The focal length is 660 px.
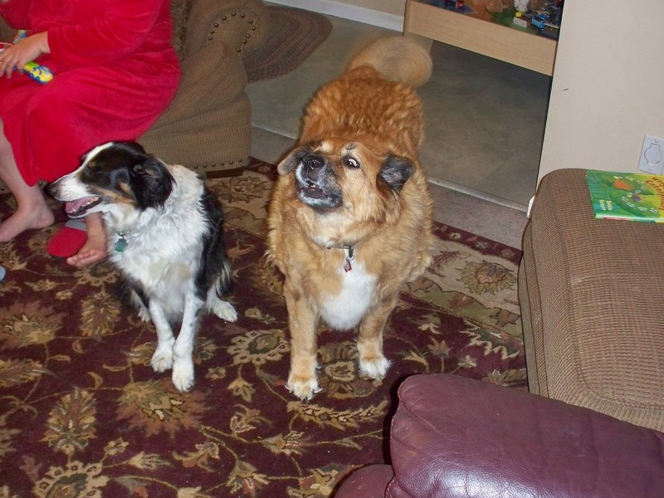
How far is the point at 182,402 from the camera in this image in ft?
6.66

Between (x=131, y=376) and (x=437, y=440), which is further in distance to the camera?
(x=131, y=376)

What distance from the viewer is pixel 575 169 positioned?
77.1 inches

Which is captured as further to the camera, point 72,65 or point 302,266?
point 72,65

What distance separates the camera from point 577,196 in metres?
1.81

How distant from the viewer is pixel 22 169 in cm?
245

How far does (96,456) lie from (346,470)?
709 mm

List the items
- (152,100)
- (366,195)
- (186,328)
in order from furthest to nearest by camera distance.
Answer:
(152,100) → (186,328) → (366,195)

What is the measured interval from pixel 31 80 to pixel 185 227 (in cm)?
100

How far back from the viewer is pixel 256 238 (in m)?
2.69

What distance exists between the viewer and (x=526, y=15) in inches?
123

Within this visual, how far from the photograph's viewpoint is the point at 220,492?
1.78 meters

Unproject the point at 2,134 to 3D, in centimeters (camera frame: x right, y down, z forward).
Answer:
(-125, -44, 251)

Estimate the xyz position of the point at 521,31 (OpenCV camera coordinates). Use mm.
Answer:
(863, -988, 3004)

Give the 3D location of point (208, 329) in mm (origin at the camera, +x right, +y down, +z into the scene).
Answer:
(-430, 280, 2303)

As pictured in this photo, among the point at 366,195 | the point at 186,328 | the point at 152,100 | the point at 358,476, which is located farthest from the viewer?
the point at 152,100

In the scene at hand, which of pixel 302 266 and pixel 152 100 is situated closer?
pixel 302 266

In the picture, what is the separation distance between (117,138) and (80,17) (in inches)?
17.4

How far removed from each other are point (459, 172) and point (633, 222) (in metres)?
1.53

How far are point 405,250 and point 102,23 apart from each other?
133cm

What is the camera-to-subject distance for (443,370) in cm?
215

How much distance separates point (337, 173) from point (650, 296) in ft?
2.58

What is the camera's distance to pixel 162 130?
2.64 meters
